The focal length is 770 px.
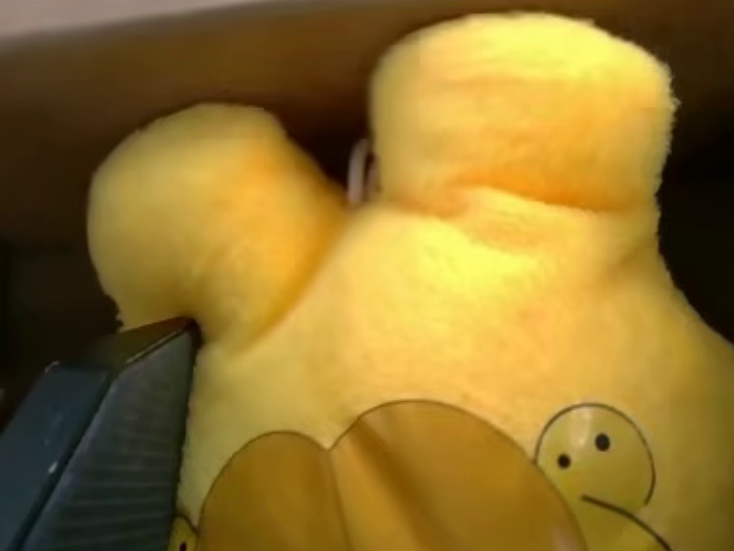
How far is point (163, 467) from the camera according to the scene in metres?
0.09

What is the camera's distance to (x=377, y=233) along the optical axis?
0.09 m

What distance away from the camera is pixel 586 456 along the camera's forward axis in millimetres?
76

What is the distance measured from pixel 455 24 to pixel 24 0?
0.05m

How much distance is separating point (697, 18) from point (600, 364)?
1.71 inches

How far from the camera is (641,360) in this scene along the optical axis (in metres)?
0.08

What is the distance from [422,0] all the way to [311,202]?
2.7 centimetres

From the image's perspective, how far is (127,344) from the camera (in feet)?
0.28

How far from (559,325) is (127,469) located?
0.05m

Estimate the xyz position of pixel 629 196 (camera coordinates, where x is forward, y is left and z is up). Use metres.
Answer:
(0.087, -0.030, 0.009)

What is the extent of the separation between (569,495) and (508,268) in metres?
0.03

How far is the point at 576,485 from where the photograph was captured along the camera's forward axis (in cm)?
7.5

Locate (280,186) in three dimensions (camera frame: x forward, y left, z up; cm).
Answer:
(9.4, 1.0, 1.1)

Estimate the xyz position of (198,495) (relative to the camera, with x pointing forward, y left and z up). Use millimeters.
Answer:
(88, 19, -25)

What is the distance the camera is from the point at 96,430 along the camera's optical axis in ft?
0.23

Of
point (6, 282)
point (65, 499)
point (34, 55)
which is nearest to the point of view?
point (65, 499)

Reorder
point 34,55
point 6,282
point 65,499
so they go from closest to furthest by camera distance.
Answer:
point 65,499, point 34,55, point 6,282

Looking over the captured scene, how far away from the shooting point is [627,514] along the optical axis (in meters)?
0.08

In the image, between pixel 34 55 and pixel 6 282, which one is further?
pixel 6 282

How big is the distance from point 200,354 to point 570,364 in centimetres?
4.4

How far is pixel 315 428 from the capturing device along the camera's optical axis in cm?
8.5

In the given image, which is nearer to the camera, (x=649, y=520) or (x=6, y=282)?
(x=649, y=520)
